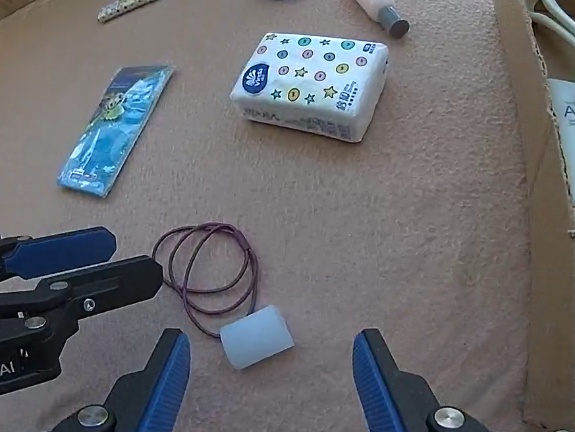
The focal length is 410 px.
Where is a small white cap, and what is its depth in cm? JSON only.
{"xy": [256, 337], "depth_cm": 17.6}
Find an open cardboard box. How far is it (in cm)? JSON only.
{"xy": [538, 171], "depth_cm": 14.2}
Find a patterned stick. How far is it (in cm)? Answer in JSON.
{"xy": [133, 1], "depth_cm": 33.6}
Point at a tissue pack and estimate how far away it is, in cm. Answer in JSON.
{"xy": [309, 85], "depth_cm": 19.6}
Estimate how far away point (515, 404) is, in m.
0.137
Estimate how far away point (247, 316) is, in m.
0.182
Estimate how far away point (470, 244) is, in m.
0.170
